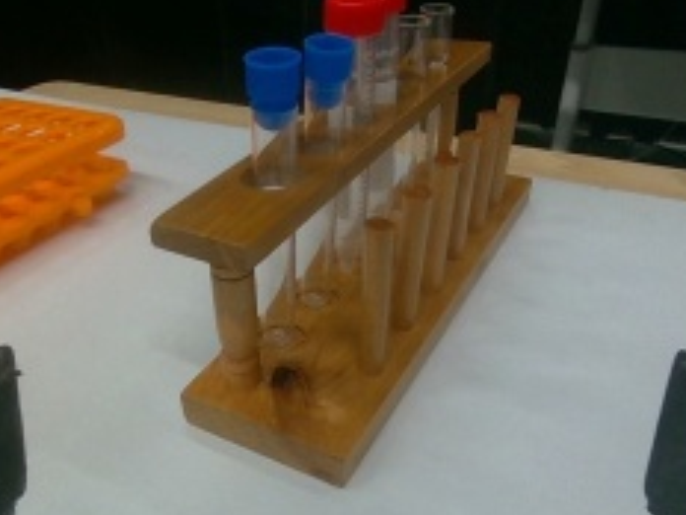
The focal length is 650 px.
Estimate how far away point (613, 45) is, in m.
1.47
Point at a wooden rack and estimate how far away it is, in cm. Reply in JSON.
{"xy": [297, 401], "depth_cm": 22.9}
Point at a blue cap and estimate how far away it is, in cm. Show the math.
Location: (326, 48)
Opposite edges: (329, 34), (329, 108)
Apparent span = 108 - 34 = 74 px
Actual span ~ 2.4 cm
Depth = focal length * actual span / apparent span = 650 * 2.4 / 74 = 21.1 cm
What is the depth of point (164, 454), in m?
0.23
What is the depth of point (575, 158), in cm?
46.6
